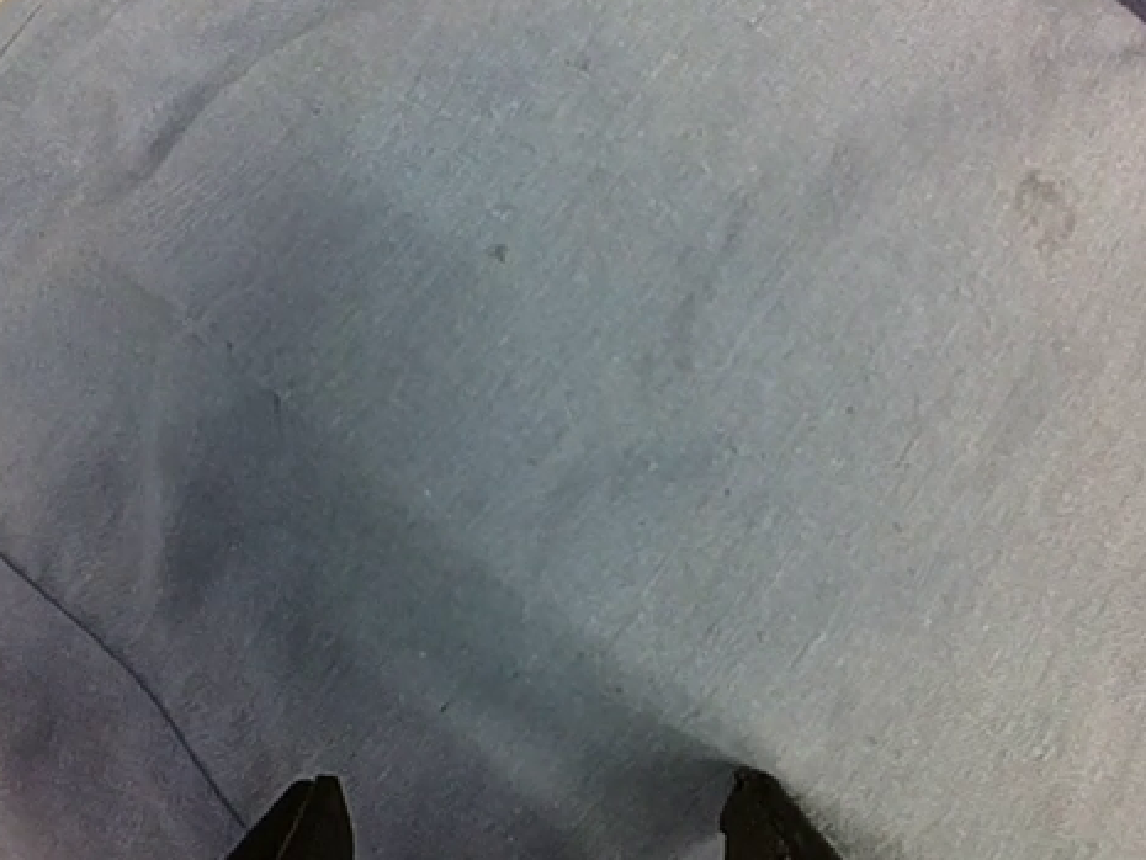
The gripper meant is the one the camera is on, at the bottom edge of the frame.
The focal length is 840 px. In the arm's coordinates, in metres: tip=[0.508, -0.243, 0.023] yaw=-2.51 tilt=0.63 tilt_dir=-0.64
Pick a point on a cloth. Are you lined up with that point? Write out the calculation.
Cloth: at (582, 358)
Where the gripper would land if lowered straight down: (545, 808)
Error right in the picture ≈ 0.005 m
Error up in the picture ≈ 0.058 m
Picture right, in the arm's axes = (cos(yaw), sin(yaw)) = (cos(-2.51), sin(-2.51)) = (-0.807, -0.590)
Picture up, in the arm's axes = (-sin(yaw), cos(yaw)) = (0.590, -0.807)
Move = error right × picture right + error up × picture up = 0.005 × (-0.807, -0.590) + 0.058 × (0.590, -0.807) = (0.030, -0.050) m
New position = tip + move = (0.508, -0.243) + (0.030, -0.050) = (0.538, -0.293) m
Length of the move = √(0.030² + (-0.050)²) = 0.058 m
Lined up (within 0.02 m)? 0.058 ≥ 0.02, so no
